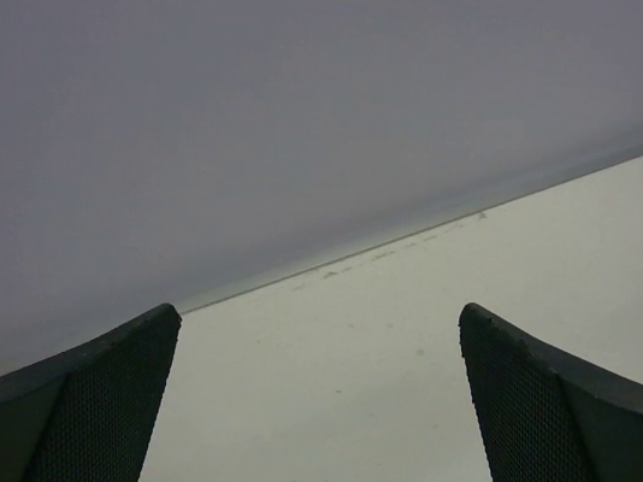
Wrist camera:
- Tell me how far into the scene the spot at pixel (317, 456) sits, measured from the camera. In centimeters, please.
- 43.4 centimeters
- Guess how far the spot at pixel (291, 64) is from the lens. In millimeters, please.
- 454 millimeters
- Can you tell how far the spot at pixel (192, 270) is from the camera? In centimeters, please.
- 57.8 centimeters
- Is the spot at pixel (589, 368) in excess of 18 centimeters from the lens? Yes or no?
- no
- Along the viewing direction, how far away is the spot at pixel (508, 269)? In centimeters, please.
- 57.2 centimeters
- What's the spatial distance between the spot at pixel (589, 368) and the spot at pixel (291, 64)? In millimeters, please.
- 419 millimeters
